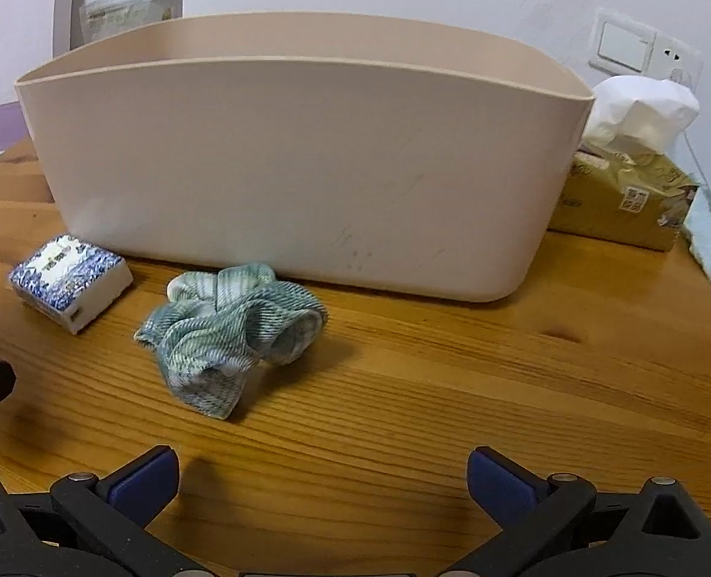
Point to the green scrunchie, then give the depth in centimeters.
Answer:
(228,335), 14.3 centimeters

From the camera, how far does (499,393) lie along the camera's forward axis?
0.620ft

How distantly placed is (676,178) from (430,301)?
22.8cm

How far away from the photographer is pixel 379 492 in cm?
15.0

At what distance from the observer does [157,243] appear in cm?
22.0

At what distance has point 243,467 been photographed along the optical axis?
15.4cm

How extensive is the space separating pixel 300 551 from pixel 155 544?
8.6cm

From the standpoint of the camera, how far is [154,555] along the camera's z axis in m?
0.06

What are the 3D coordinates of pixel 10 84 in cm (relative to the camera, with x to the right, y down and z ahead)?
(-59.4, -39.0, 56.7)

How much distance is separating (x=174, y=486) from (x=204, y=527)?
3.3cm

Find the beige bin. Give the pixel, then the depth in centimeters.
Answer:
(303, 163), 17.5 centimeters

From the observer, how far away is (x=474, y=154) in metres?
0.16

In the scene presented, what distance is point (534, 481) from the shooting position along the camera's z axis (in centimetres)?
9.4

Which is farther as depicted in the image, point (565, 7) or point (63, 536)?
point (565, 7)

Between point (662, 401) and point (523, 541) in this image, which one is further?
point (662, 401)

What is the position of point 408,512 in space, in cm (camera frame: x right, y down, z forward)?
(2.0, 7.8, 14.5)

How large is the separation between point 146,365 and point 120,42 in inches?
9.86

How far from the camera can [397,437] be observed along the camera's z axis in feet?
0.56

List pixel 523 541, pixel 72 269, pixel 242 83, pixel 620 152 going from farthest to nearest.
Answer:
pixel 620 152 → pixel 72 269 → pixel 242 83 → pixel 523 541
